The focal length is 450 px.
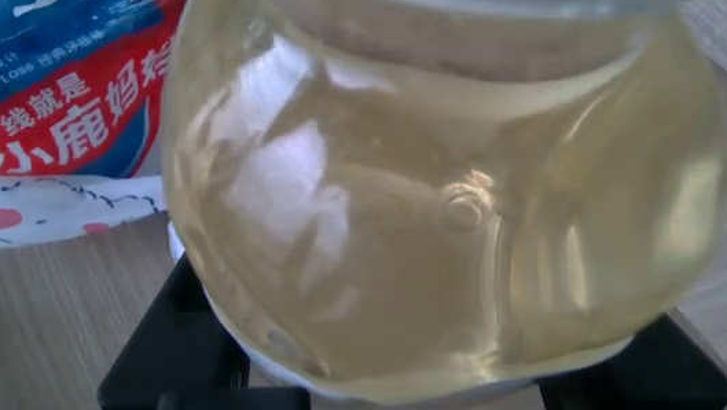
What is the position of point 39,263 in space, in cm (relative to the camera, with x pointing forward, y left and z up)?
(28.0, 21.2, -3.8)

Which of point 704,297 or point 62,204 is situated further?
point 704,297

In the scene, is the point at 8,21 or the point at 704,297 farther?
the point at 704,297

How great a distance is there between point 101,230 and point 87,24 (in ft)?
0.400

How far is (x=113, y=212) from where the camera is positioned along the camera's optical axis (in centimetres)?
26.5

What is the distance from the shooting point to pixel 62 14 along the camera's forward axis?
224mm

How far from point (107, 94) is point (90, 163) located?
47 mm

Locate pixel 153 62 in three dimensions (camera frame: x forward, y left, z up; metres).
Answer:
(0.280, 0.136, 0.092)

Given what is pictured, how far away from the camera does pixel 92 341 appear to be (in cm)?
26.8

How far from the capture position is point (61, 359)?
25.9 centimetres

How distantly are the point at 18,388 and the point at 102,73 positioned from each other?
18.9 cm

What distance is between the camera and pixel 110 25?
24.3 centimetres

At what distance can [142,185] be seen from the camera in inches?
10.40

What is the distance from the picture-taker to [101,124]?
10.53 inches

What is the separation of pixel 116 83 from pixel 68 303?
0.467 ft

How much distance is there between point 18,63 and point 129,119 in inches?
3.05

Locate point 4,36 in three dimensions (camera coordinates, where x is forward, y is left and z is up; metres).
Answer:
(0.207, 0.176, 0.083)

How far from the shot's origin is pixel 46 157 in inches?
9.79

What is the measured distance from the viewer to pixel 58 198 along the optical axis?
0.254 m

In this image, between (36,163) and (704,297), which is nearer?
(36,163)

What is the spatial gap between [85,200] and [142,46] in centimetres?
10.0
